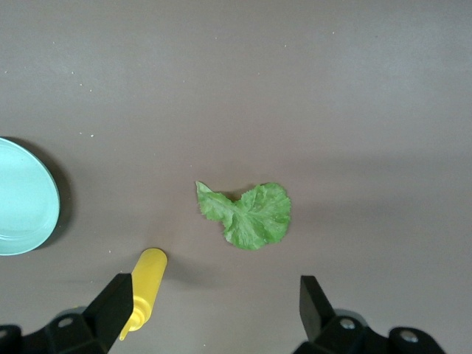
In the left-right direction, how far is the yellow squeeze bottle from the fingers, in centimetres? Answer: Left 12.3 cm.
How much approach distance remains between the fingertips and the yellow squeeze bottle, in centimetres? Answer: Approx. 25.9 cm.
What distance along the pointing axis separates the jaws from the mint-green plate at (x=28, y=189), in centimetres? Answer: Approx. 30.4 cm.
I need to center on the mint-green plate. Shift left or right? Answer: Left.
